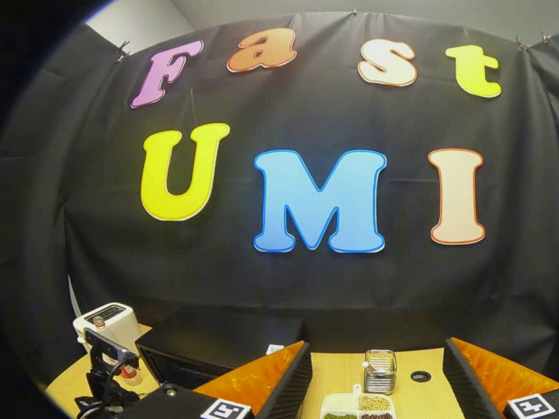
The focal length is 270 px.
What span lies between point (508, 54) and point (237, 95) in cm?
94.4

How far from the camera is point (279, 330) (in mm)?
511

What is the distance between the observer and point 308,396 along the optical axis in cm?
47.3

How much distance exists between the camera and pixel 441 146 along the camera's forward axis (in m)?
0.576

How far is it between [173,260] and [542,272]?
108.3cm

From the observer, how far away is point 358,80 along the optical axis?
0.637 meters

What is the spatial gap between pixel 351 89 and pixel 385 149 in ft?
0.734

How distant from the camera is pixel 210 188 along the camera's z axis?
2.338ft

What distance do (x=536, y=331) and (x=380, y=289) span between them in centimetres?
53.0

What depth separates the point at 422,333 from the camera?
1.865 ft

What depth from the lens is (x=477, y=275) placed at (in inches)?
20.83

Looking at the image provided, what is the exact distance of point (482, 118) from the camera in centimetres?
54.5

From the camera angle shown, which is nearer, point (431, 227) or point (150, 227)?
point (431, 227)

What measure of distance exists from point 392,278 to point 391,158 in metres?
0.346

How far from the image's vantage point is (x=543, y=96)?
454mm

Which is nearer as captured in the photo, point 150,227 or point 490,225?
point 490,225

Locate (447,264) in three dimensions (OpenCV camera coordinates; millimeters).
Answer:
(420, 159, 556)

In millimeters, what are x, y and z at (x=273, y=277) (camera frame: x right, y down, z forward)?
(-22, 196, 669)

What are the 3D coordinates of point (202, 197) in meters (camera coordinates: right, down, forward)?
(-0.218, -0.040, 0.717)

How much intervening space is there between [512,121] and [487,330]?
74.1 centimetres

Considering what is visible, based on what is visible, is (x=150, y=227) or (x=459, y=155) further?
(x=150, y=227)
